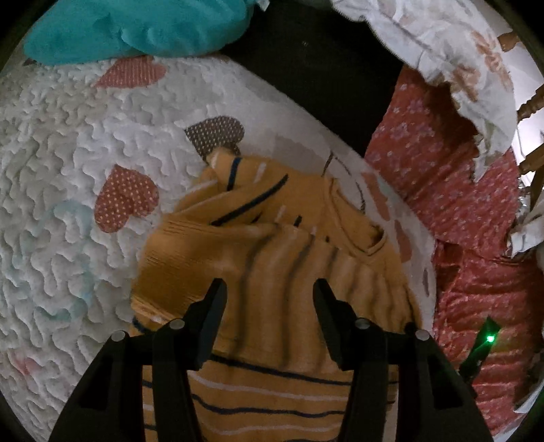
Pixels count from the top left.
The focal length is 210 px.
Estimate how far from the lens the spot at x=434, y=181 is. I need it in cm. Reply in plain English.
Approximately 39.1 cm.

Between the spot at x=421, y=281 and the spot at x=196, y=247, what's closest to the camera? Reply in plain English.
The spot at x=196, y=247 sits closer.

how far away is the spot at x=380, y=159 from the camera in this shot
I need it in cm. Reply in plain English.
Close to 41.1 cm.

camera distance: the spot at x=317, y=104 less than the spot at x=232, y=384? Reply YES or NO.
NO

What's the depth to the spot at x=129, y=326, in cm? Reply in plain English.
11.5 cm from the camera.

